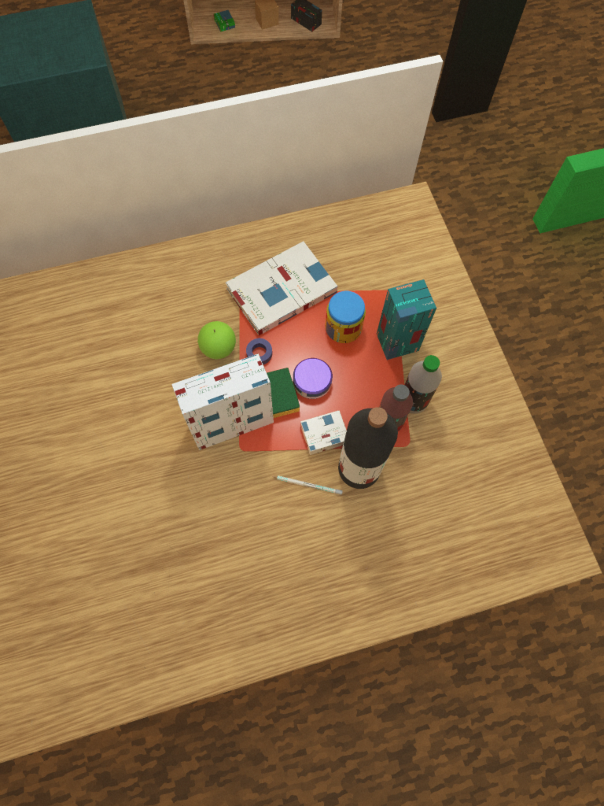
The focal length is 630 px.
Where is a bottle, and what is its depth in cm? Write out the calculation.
Pixel: (397, 404)
Endpoints: (388, 390), (407, 415)
Apparent span = sqrt((407 - 388)**2 + (415 - 390)**2) = 31 px
Actual span ~ 6.2 cm
Distance = focal length * actual span / apparent span = 630 * 6.2 / 31 = 126.0 cm
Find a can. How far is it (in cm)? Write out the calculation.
Pixel: (312, 378)
Endpoints: (292, 378), (332, 378)
Apparent span = 332 - 292 = 40 px
Actual span ~ 8.4 cm
Distance = focal length * actual span / apparent span = 630 * 8.4 / 40 = 132.3 cm
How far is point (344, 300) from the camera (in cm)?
134.7
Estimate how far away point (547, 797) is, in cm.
176.3
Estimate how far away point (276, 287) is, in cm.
143.8
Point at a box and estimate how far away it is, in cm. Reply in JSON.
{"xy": [405, 319], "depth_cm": 123.8}
